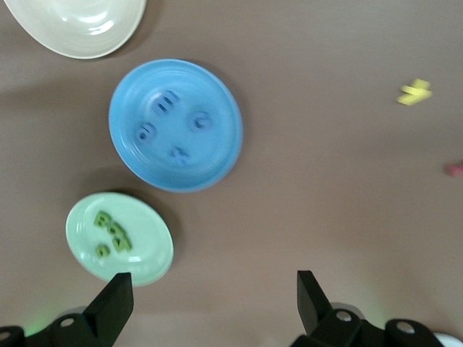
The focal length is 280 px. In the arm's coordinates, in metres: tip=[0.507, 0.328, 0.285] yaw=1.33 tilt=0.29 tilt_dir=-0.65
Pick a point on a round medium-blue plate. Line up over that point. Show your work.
Round medium-blue plate: pixel (176, 128)
Spot straight below the gripper: (246, 142)
Error right in the image: about -0.107 m
Error up in the image: about 0.022 m
Image right, in the arm's axes = (cos(yaw), sin(yaw)) = (cos(1.33), sin(1.33)) = (0.238, 0.971)
Image up, in the arm's axes = (-sin(yaw), cos(yaw)) = (-0.971, 0.238)
Move = error right * image right + error up * image up = -0.107 * (0.238, 0.971) + 0.022 * (-0.971, 0.238) = (-0.047, -0.099) m
Target = tip + move = (0.507, 0.328) + (-0.047, -0.099) = (0.460, 0.229) m
Length of the move = sqrt((-0.047)^2 + (-0.099)^2) = 0.110 m
Already lined up (within 0.02 m)? 0.110 >= 0.02, so no
